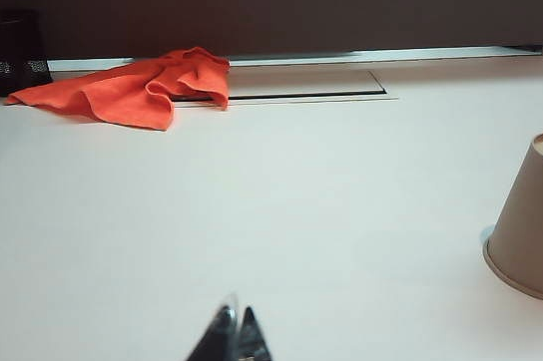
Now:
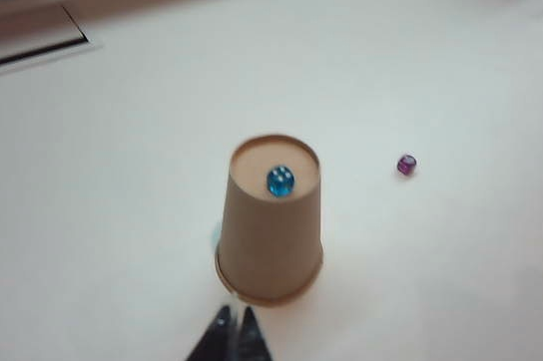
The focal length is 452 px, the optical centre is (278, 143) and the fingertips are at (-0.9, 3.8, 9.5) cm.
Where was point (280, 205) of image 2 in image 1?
out of view
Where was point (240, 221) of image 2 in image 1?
[533, 195]
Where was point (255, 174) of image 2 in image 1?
out of view
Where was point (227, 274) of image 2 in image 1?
[497, 259]
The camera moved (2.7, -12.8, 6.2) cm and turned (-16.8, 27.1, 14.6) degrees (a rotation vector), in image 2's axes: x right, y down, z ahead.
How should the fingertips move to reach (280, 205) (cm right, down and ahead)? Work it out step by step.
Same point in image 1: out of view, so can't triangulate
Depth by eye: about 24.7 cm
Right of the camera = (x - centre x) * depth / focal length = (280 - 278) * 24.7 / 452 = 0.1 cm
Down from the camera = (y - centre y) * depth / focal length = (205 - 143) * 24.7 / 452 = 3.4 cm
Offset = (right, down, depth) - fingertips = (0.1, 3.4, 24.7) - (-0.9, 3.8, 9.5) = (1.0, -0.4, 15.2) cm
Would the fingertips close on that exact spot? no
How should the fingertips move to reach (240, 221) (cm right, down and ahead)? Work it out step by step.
Same point in image 1: (533, 195)
Lens distortion: small
With the camera's turn undone = (533, 195) rotated by (16.8, -27.1, -14.6) degrees = (288, 29)
Parallax in y = 29 - 221 = -192 px
Pixels from centre = 29 - 143 = -114 px
Depth = (focal length * move down - pixels from centre * move ahead) / parallax = (452 * (-12.8) - (-114) * 6.2) / (-192) = (-5785.6 - (-706.8)) / (-192) = -5078.8 / (-192) = 26.5 cm
Right of the camera = (x - centre x) * depth / focal length = (240 - 278) * 26.5 / 452 = -2.2 cm
Down from the camera = (y - centre y) * depth / focal length = (221 - 143) * 26.5 / 452 = 4.6 cm
Offset = (right, down, depth) - fingertips = (-2.2, 4.6, 26.5) - (-0.9, 3.8, 9.5) = (-1.3, 0.8, 17.0) cm
Would the fingertips close on that exact spot? no
